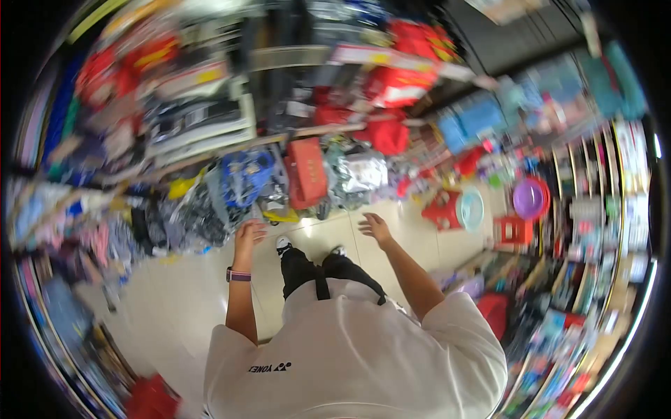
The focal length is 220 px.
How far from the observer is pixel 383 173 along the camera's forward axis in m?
1.083

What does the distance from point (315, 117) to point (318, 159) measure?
0.829 ft

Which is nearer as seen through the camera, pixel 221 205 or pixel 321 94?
pixel 321 94

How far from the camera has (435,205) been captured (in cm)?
176.4

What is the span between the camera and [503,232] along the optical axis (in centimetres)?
221.7

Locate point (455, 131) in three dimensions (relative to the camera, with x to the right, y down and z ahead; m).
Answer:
(0.426, -0.287, 0.642)

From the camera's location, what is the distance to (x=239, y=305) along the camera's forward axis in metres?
0.431

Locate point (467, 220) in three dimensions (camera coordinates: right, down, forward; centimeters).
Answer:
(103.5, 6.3, 146.3)

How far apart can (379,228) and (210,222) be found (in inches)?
30.70

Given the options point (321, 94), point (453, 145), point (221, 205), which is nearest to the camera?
point (321, 94)

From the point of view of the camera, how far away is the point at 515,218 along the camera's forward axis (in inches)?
92.87

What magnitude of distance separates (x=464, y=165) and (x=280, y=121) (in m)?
1.146

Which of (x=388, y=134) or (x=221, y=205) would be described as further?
(x=221, y=205)

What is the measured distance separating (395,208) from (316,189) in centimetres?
97.1

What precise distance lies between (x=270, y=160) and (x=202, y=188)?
0.371m

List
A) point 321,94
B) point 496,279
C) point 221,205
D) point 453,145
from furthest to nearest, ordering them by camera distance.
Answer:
point 496,279, point 221,205, point 453,145, point 321,94

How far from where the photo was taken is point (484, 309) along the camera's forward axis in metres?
1.012

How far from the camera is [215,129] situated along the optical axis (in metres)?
0.444

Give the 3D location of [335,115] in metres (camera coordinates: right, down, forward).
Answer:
(-0.003, -0.324, 0.672)

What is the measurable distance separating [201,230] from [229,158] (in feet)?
1.216

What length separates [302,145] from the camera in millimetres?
876

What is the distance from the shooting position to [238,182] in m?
0.841
